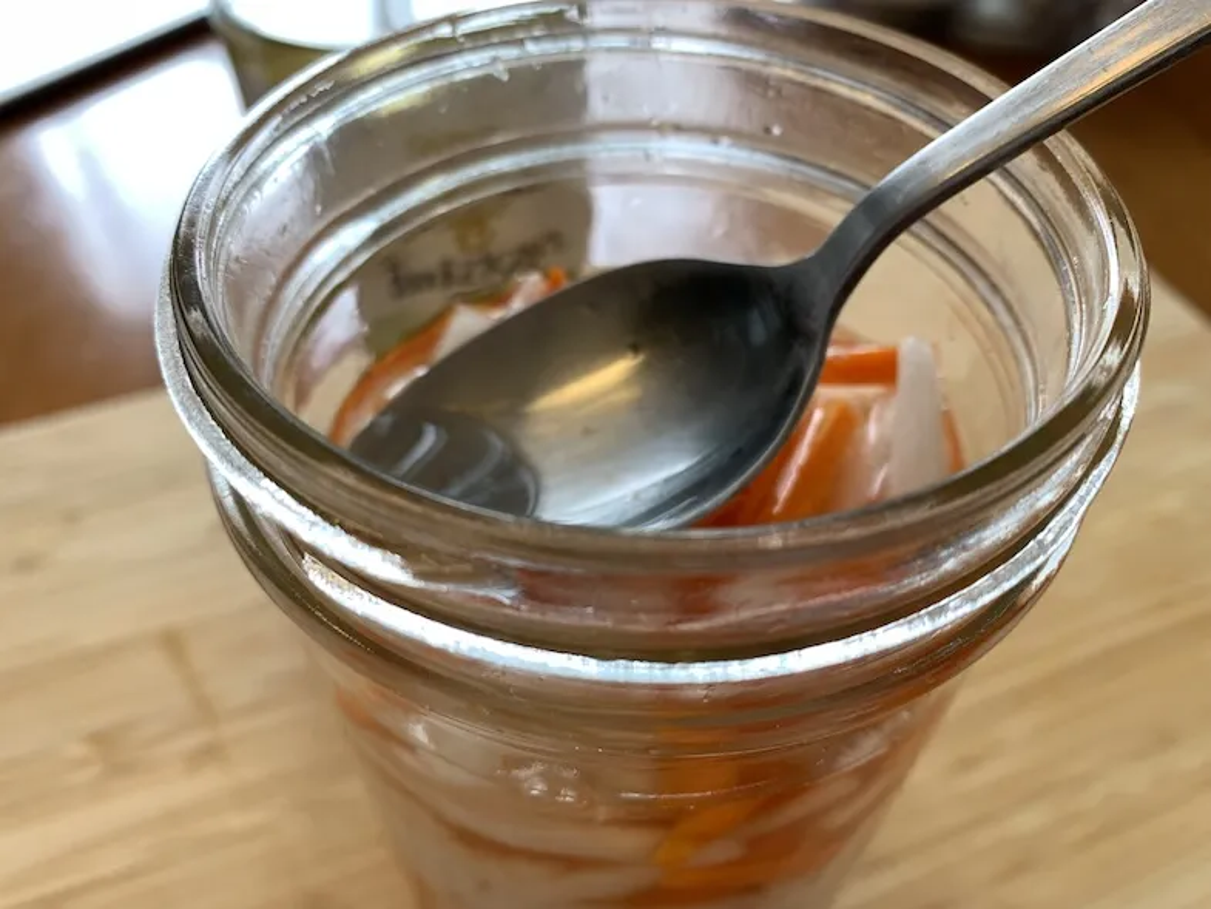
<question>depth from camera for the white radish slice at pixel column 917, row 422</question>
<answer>16.8 cm, roughly.</answer>
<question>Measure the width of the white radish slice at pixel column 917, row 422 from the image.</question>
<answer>That'd be about 0.4 cm.</answer>
